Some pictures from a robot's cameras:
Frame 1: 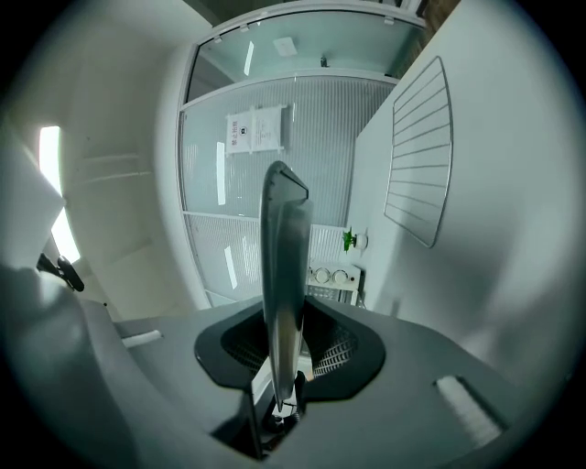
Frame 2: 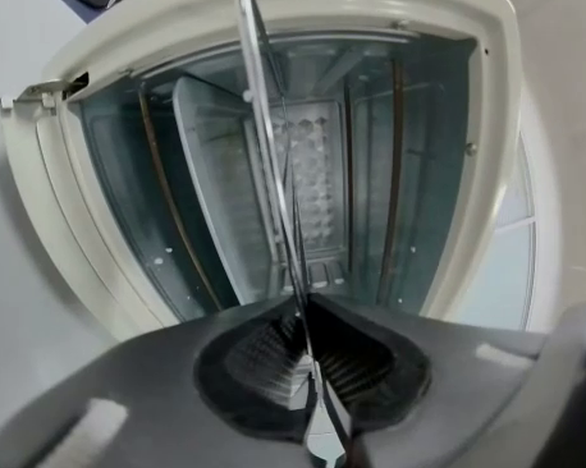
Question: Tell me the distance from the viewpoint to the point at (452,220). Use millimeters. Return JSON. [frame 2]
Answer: {"result_mm": 99}

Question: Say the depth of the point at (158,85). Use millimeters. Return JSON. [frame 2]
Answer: {"result_mm": 80}

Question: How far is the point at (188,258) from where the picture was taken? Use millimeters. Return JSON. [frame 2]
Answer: {"result_mm": 175}

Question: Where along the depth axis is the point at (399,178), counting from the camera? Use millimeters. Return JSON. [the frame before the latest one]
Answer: {"result_mm": 264}

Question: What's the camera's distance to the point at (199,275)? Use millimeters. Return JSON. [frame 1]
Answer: {"result_mm": 1562}

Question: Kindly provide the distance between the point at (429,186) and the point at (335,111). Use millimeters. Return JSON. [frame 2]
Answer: {"result_mm": 215}

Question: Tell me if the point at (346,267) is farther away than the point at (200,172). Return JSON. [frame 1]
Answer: {"result": false}

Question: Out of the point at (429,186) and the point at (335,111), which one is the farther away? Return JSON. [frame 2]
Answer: {"result": "point at (335,111)"}

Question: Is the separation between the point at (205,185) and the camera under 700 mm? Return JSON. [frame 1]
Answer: {"result": false}

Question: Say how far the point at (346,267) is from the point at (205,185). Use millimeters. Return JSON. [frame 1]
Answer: {"result_mm": 1299}

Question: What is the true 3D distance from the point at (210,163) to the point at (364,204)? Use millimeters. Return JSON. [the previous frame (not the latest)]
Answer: {"result_mm": 1211}

